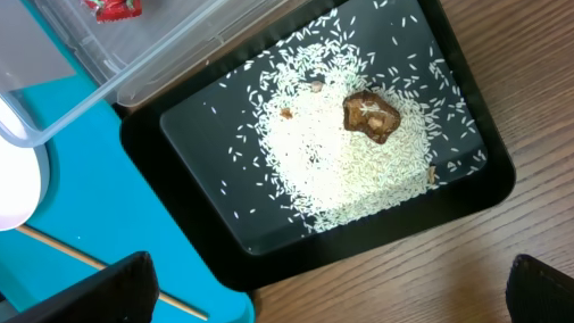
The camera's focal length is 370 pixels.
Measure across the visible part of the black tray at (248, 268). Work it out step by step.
Physical span ~ 19.8 cm
Edges: (262, 32), (363, 250)
Span in the image = sqrt((363 - 262)**2 + (250 - 32)**2) = 240 px
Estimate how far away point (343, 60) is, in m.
0.286
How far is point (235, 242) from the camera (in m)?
0.366
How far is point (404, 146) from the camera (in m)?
0.300
